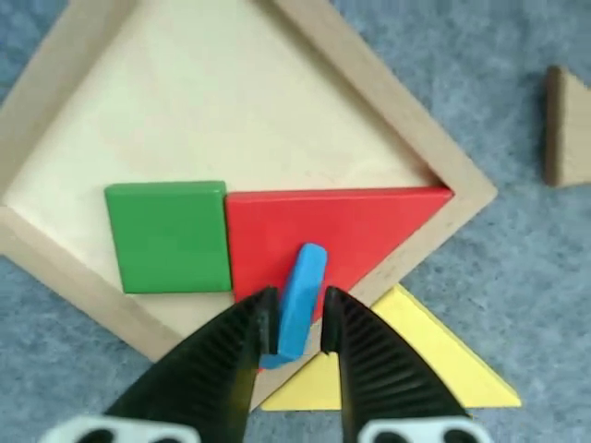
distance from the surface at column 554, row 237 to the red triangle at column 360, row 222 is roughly 7 centimetres
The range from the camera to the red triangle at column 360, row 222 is 13 centimetres.
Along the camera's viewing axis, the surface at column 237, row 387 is 9 centimetres out.
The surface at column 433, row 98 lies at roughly 12 centimetres from the camera.
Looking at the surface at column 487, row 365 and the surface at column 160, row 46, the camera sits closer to the surface at column 160, row 46.
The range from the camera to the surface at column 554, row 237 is 14 centimetres.
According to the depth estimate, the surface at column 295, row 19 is 11 centimetres from the camera.
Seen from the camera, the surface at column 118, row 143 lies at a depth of 13 centimetres.
